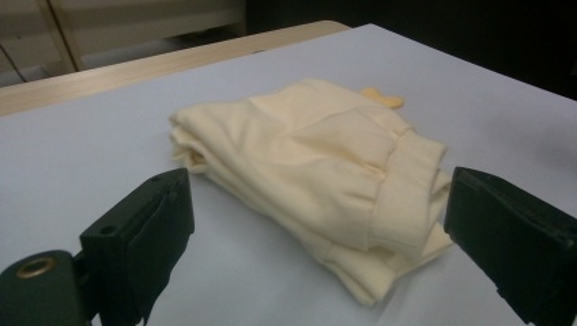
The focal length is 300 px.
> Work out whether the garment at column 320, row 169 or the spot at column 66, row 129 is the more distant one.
the spot at column 66, row 129
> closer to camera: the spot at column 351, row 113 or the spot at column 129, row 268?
The spot at column 129, row 268 sits closer.
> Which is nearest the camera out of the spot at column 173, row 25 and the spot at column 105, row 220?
the spot at column 105, row 220
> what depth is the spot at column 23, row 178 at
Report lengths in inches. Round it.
About 8 in from the camera.
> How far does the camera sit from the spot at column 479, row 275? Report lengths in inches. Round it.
I'd say 8 in.
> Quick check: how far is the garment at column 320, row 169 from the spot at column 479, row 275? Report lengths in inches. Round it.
Roughly 5 in.
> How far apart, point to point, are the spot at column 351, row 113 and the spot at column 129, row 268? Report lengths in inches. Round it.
roughly 7 in
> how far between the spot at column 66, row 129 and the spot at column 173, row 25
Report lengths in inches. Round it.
Just about 55 in.
